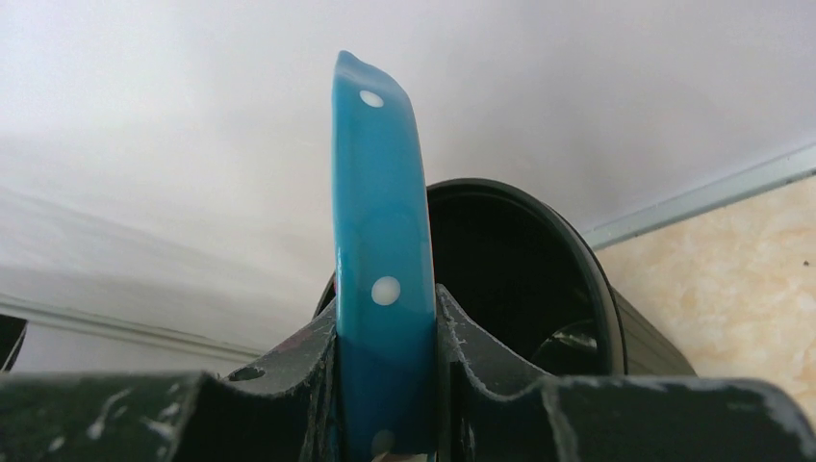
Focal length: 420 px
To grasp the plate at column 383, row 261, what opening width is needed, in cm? 2.5 cm.
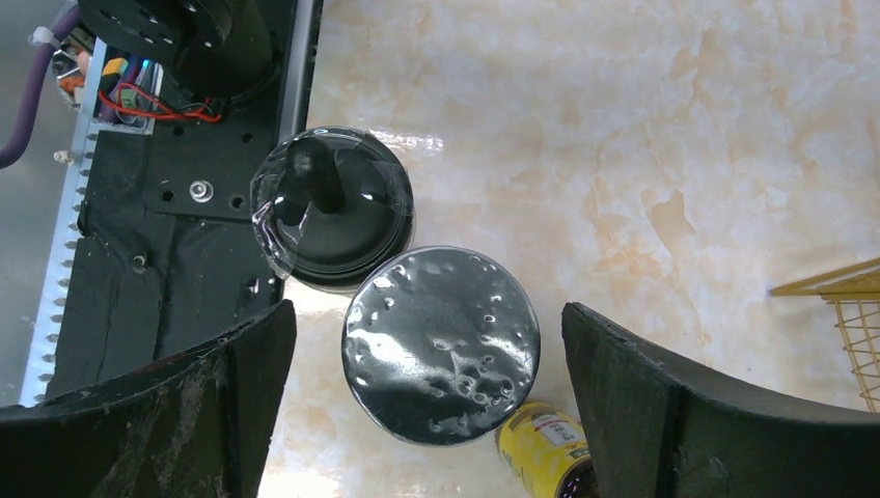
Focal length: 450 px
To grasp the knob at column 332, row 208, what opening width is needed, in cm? 1.4 cm.
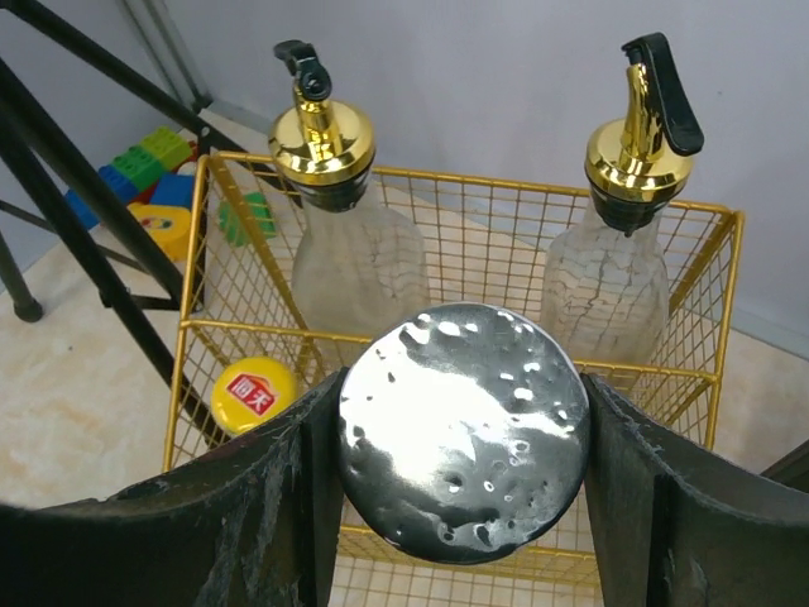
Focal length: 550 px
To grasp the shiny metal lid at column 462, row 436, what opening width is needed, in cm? 5.3 cm.
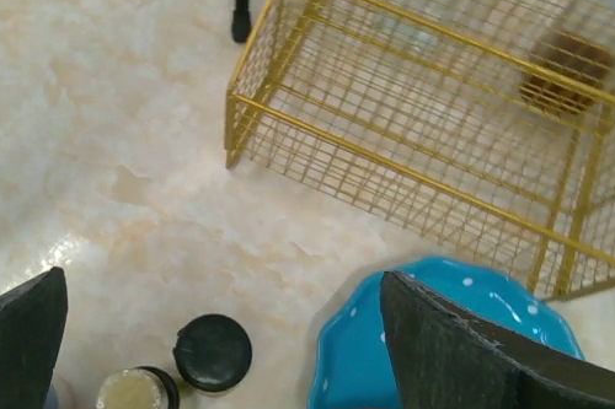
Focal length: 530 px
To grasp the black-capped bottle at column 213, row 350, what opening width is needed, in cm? 4.1 cm.
